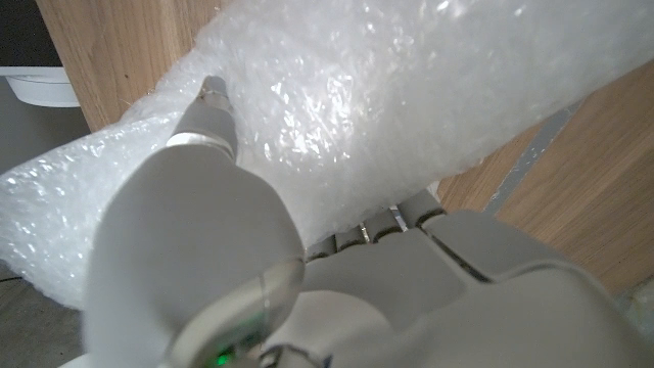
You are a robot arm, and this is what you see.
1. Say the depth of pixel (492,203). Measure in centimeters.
About 26.8 cm from the camera.
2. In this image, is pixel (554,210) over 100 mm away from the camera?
yes
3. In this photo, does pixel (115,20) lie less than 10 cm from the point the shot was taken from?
no
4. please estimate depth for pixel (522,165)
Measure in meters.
Around 0.240 m.
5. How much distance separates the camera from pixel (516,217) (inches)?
Somewhere near 10.8 in.
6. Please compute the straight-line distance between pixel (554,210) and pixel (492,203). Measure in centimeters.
7.3 cm or so.
